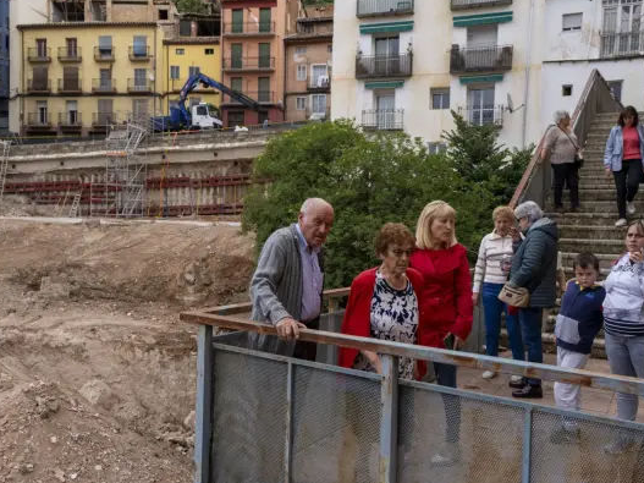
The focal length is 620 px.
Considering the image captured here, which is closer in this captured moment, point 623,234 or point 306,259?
point 306,259

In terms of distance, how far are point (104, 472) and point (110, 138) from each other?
24.6 metres

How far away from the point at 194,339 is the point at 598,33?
2061cm

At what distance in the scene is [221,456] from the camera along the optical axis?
380cm

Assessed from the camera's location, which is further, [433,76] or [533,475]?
[433,76]

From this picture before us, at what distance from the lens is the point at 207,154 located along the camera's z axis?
102 feet

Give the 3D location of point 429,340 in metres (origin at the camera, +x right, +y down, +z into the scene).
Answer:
(0.74, 0.68, 4.26)

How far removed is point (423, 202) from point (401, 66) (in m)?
18.1

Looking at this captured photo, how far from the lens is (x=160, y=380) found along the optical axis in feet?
50.2

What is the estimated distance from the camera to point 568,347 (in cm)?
489

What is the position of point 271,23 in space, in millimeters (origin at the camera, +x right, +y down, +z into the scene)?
(-3717, -16177, 46544)

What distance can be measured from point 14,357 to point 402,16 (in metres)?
22.0

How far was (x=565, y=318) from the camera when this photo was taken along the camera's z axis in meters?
4.89

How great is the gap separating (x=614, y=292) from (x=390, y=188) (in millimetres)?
8306

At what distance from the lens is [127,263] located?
20244 mm

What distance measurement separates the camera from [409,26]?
2888cm

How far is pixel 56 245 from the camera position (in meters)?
22.2

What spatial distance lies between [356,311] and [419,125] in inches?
1017

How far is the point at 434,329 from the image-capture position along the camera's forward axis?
4297 millimetres

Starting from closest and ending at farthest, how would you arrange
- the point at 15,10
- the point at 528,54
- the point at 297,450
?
the point at 297,450, the point at 528,54, the point at 15,10

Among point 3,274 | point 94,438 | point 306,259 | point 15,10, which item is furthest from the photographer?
point 15,10

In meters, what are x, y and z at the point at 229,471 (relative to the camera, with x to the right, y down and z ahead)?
(-0.56, 1.40, 3.76)

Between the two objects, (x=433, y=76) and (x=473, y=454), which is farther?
(x=433, y=76)
